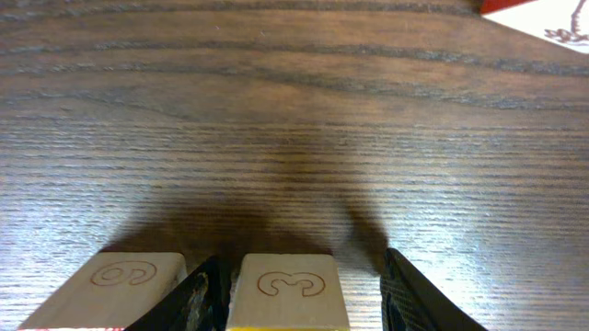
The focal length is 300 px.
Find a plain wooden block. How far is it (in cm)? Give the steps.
Location: (289, 297)
Edge pixels: (236, 292), (340, 292)
Apparent size = 340 - 236 = 104 px
Real size: about 2.9 cm
Distance from the camera = focal length * real size / apparent size = 300 * 2.9 / 104 = 8.4 cm
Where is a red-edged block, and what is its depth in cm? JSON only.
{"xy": [553, 19], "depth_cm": 6.4}
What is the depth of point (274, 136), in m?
0.086
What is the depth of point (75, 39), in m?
0.078
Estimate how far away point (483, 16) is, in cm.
7.5
